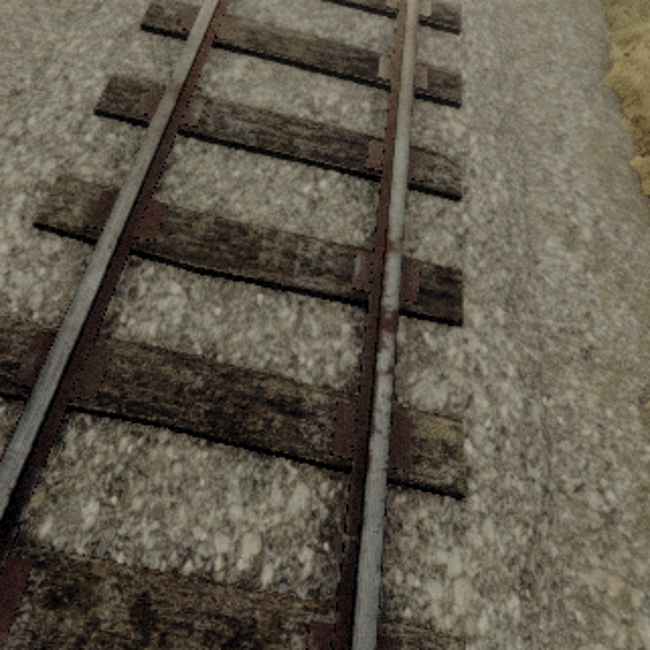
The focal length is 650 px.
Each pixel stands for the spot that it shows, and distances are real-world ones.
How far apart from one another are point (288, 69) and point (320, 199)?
1291mm

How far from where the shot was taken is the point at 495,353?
12.5ft

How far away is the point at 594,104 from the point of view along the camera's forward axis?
18.3ft

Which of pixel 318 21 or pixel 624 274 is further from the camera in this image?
pixel 318 21

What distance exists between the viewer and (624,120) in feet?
18.4

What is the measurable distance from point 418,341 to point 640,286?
1.88 m

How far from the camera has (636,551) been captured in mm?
3544

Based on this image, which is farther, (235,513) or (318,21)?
(318,21)

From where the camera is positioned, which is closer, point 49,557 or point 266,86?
point 49,557

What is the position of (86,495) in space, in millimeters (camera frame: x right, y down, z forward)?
(-1067, 740, 2910)

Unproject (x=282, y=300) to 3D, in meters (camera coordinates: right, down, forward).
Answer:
(-0.25, -0.15, 3.66)

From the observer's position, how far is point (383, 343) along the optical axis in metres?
3.38

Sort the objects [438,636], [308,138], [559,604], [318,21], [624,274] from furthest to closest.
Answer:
[318,21] > [624,274] > [308,138] > [559,604] > [438,636]

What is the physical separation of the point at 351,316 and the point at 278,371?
0.56m

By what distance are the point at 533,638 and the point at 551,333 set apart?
1770mm

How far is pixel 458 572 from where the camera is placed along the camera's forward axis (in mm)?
3126

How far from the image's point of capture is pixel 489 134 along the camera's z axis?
4.83 meters

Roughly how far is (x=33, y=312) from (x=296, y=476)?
1.58m

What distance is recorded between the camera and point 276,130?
14.0 feet

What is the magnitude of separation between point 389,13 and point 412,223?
2.30 meters

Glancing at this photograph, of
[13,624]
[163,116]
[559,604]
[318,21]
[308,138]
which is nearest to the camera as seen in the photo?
[13,624]

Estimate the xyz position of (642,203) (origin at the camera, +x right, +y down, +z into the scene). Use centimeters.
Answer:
(246, -97, 513)

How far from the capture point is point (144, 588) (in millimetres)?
2739
